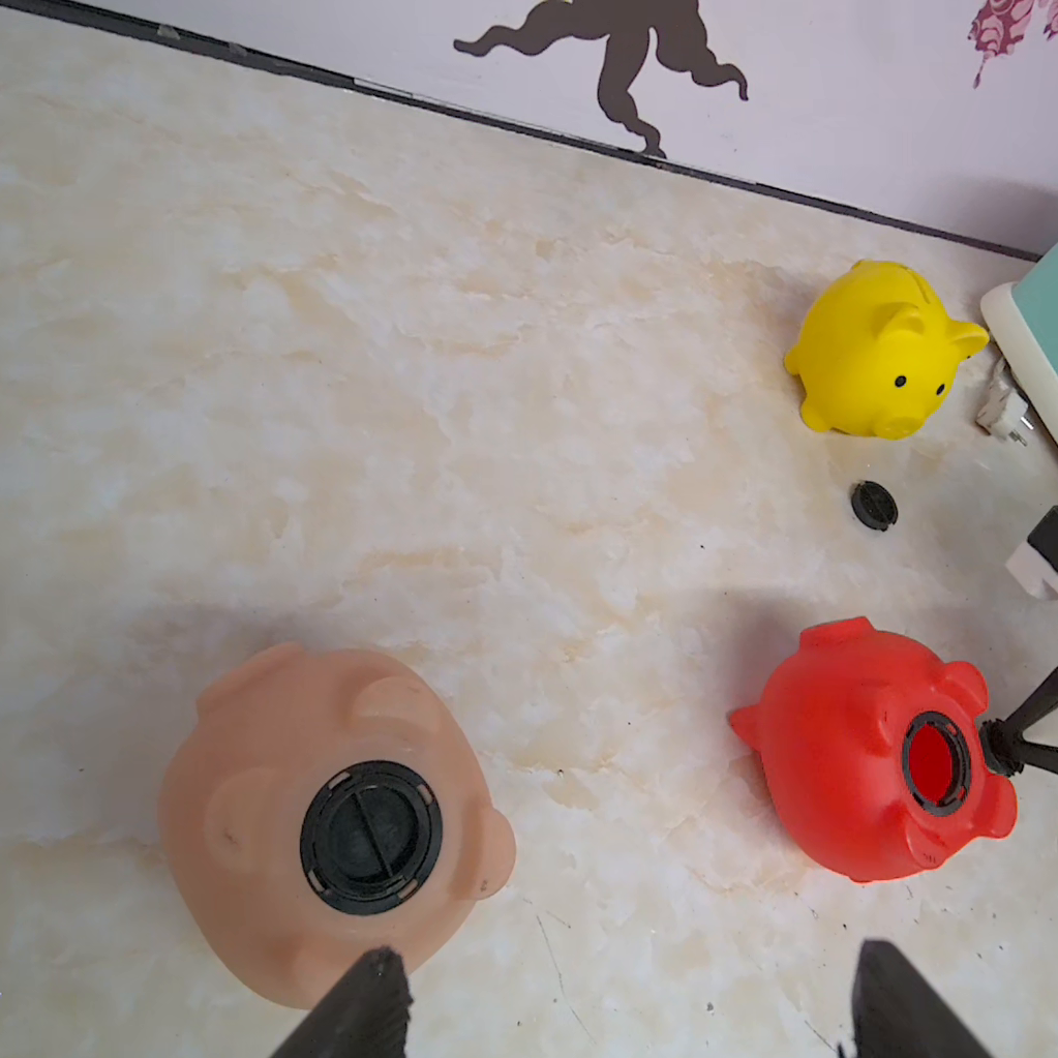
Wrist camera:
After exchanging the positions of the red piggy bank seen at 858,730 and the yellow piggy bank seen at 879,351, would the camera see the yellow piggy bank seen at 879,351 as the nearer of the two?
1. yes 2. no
1
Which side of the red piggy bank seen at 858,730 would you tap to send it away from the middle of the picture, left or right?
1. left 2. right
1
